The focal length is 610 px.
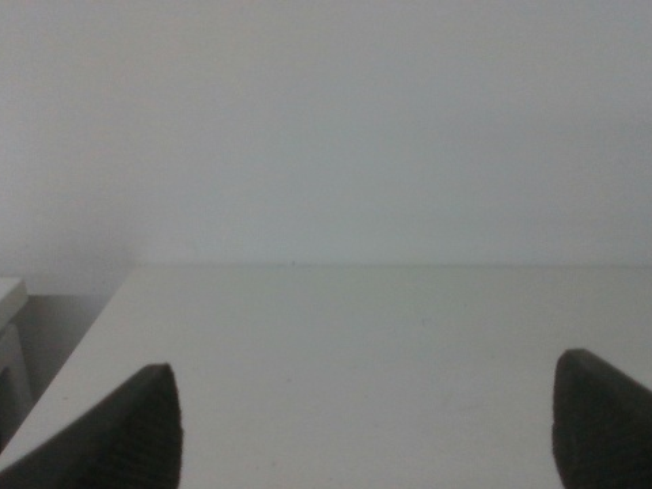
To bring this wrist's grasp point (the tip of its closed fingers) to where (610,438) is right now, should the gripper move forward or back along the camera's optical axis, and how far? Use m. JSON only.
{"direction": "back", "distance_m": 0.026}

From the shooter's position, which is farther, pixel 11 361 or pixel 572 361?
pixel 11 361

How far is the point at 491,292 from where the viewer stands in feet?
2.044

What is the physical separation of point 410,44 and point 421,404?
34.2 cm

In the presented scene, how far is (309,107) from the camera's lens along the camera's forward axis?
0.618 meters

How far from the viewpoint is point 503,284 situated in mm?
639

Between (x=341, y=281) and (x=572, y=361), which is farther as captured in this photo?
(x=341, y=281)

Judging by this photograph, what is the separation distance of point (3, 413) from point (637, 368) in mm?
592

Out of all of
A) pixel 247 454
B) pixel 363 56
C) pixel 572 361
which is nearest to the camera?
pixel 572 361

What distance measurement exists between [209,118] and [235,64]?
60 mm

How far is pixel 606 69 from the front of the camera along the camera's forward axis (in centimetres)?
59.7

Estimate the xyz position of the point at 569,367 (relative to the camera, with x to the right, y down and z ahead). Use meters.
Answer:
(0.043, 0.022, 0.107)

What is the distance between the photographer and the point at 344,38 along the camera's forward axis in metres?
0.593

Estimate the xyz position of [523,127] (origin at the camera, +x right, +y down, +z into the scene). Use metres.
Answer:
(0.200, -0.119, 0.618)

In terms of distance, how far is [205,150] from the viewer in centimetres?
63.6

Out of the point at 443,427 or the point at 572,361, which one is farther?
the point at 443,427

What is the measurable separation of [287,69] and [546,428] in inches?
15.68

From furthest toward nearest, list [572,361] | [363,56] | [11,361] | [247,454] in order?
1. [11,361]
2. [363,56]
3. [247,454]
4. [572,361]

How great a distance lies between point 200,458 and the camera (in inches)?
15.96

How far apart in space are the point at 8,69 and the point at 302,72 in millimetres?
284

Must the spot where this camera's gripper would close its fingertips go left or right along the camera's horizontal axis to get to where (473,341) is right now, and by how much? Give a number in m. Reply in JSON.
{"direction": "right", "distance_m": 0.120}

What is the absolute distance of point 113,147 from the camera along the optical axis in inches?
25.08

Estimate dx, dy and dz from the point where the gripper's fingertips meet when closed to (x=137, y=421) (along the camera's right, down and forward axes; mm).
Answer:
(-39, -3, -18)

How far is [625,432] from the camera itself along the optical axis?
0.088 meters

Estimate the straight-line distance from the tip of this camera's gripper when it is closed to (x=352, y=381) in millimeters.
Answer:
371

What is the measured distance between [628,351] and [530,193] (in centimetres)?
19.6

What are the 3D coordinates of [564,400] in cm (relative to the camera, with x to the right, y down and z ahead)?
(4.3, 2.8, 11.0)
